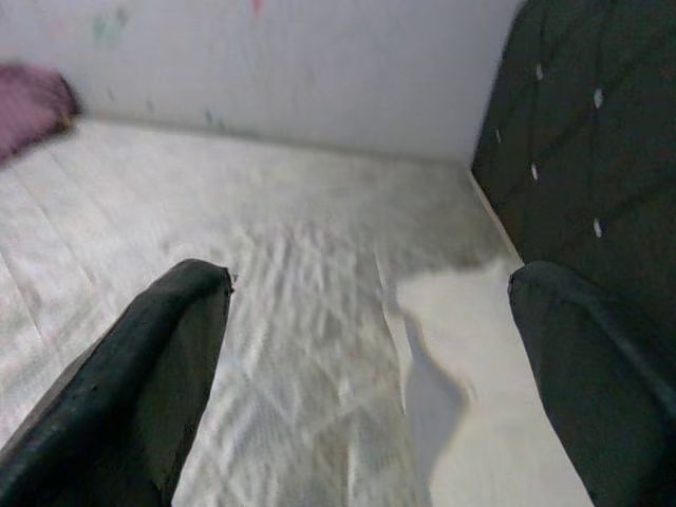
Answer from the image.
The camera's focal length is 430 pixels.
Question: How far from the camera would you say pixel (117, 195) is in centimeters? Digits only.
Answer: 94.0

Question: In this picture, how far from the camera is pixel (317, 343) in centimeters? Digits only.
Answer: 64.5

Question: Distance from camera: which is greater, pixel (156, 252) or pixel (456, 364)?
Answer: pixel (156, 252)

